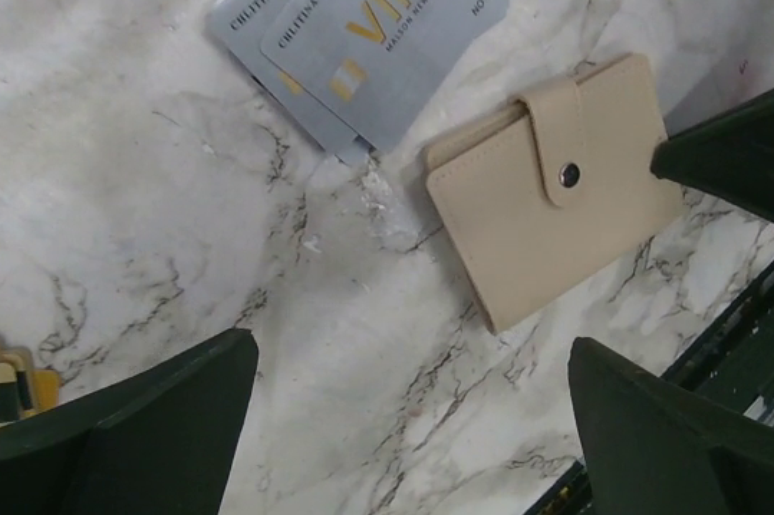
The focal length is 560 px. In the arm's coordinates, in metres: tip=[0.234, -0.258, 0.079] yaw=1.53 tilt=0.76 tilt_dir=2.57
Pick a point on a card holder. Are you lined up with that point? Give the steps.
Card holder: at (546, 191)
Spot straight below the gripper: (336, 295)
Offset right in the image: about 0.078 m
Offset up in the image: about 0.035 m
Image right, in the arm's axes = (cos(yaw), sin(yaw)) = (cos(1.53), sin(1.53)) = (0.041, 0.999)
Image up, in the arm's axes = (-sin(yaw), cos(yaw)) = (-0.999, 0.041)
Move = offset right * image right + offset up * image up = 0.078 * (0.041, 0.999) + 0.035 * (-0.999, 0.041) = (-0.032, 0.079) m
Target = tip + move = (0.234, -0.258) + (-0.032, 0.079) = (0.202, -0.179) m
Length of the move = sqrt((-0.032)^2 + 0.079^2) = 0.085 m
Lined up (within 0.02 m)? 0.085 >= 0.02, so no
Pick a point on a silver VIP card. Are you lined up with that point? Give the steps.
Silver VIP card: at (389, 9)
Spot straight below the gripper: (336, 295)
Offset right in the image: about 0.018 m
Offset up in the image: about 0.096 m
Image right, in the arm's axes = (cos(yaw), sin(yaw)) = (cos(1.53), sin(1.53)) = (0.041, 0.999)
Image up, in the arm's axes = (-sin(yaw), cos(yaw)) = (-0.999, 0.041)
Move = offset right * image right + offset up * image up = 0.018 * (0.041, 0.999) + 0.096 * (-0.999, 0.041) = (-0.095, 0.022) m
Target = tip + move = (0.234, -0.258) + (-0.095, 0.022) = (0.139, -0.236) m
Length of the move = sqrt((-0.095)^2 + 0.022^2) = 0.098 m
Lined up (within 0.02 m)? 0.098 >= 0.02, so no
